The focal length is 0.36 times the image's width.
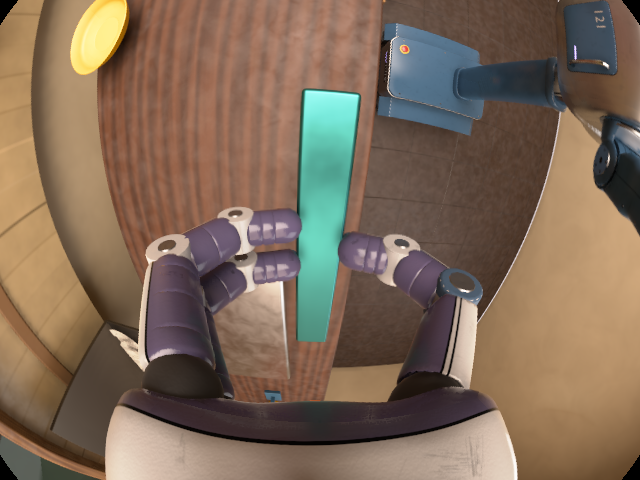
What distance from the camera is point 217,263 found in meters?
0.084

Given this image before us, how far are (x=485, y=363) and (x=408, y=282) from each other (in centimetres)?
300.6

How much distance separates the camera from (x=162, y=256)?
64 millimetres

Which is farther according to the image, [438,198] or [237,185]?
[438,198]

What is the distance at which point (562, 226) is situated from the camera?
118.0cm

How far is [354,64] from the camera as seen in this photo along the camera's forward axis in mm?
341

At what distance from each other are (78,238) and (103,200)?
27.2 centimetres

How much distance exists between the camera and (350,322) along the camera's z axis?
205.2cm

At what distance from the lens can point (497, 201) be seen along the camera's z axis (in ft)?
4.749

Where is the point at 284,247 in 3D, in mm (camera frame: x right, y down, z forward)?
(-83, 18, 541)

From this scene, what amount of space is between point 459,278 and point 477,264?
2.181m

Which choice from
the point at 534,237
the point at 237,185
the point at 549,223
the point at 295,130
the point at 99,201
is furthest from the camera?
the point at 534,237

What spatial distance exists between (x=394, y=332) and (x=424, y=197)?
4.744 feet

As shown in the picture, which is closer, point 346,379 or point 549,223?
point 549,223

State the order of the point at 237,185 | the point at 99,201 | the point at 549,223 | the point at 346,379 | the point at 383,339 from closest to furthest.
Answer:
1. the point at 237,185
2. the point at 99,201
3. the point at 549,223
4. the point at 383,339
5. the point at 346,379

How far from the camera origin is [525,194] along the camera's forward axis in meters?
1.409

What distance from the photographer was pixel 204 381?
3.6 centimetres

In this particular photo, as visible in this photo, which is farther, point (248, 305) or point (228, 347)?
point (228, 347)

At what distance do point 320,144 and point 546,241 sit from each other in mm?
2387

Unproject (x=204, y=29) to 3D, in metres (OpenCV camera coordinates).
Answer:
(-0.225, -0.410, 0.279)

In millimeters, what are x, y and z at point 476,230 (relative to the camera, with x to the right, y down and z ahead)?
(1261, -77, 1579)

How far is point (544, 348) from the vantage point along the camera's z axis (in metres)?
1.200
